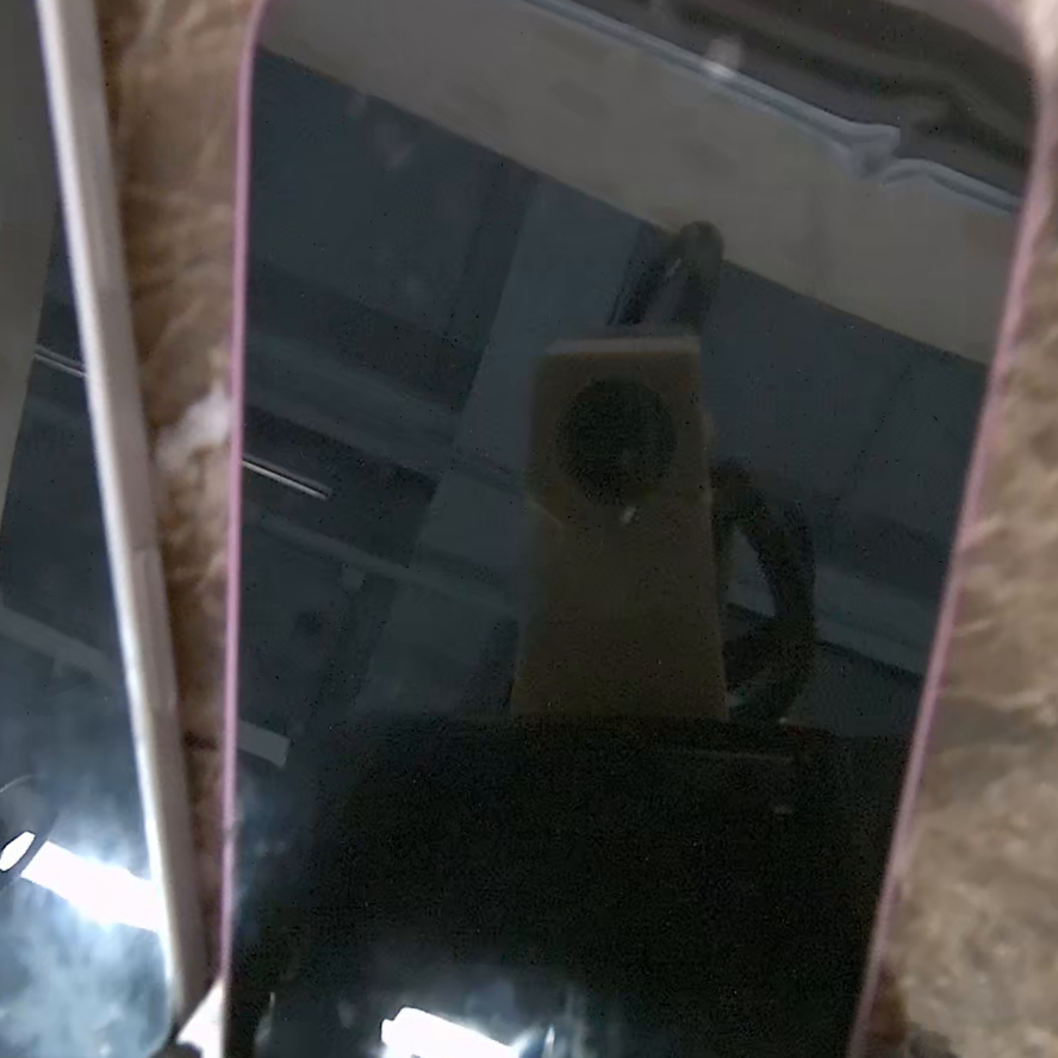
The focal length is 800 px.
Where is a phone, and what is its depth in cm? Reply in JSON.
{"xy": [638, 186], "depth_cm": 8.0}
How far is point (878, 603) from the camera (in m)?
0.086
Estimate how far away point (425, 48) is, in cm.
7.9
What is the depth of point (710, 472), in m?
0.084
